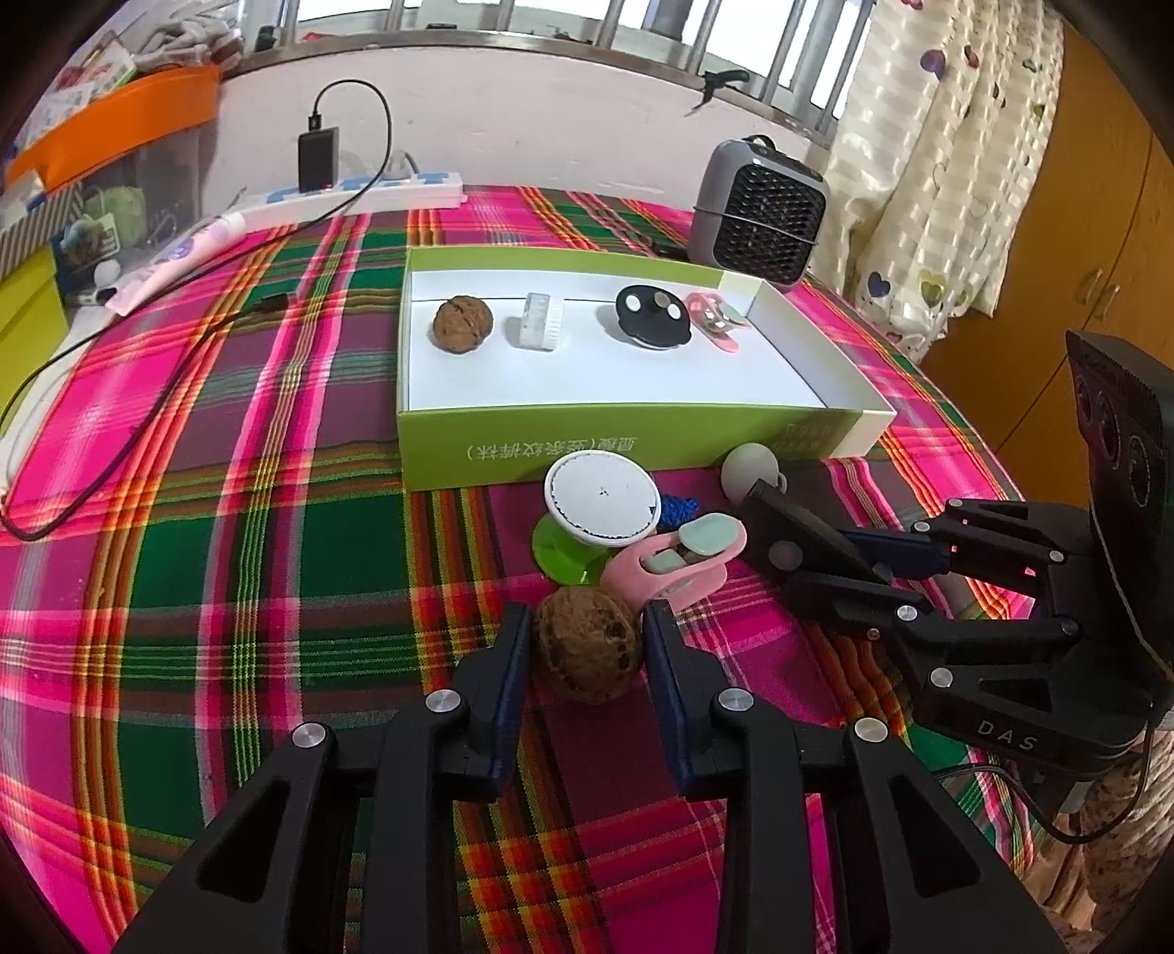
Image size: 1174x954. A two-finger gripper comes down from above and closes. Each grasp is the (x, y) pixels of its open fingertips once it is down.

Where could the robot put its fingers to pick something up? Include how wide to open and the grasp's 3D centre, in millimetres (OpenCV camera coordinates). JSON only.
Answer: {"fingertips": [[499, 334], [576, 344]], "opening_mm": 39, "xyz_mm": [-24, -80, 215]}

